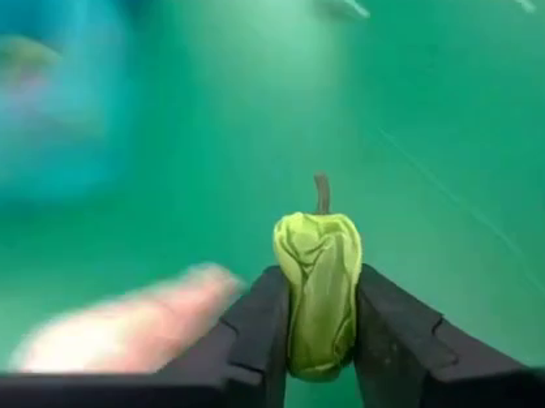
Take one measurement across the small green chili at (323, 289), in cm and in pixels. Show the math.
Actual size ≈ 3.6 cm
Edges: (314, 214), (334, 377)
Size in pixels = √((334 − 314)² + (377 − 214)²) = 164 px
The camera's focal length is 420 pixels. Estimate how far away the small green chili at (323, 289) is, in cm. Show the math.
Distance = focal length × actual size ÷ size in pixels = 420 × 3.6 ÷ 164 = 9.2 cm
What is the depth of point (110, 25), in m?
0.222
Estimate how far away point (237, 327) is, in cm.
7.2
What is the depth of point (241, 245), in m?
0.169
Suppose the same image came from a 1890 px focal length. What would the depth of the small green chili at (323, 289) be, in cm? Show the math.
Distance = focal length × actual size ÷ size in pixels = 1890 × 3.6 ÷ 164 = 41.5 cm
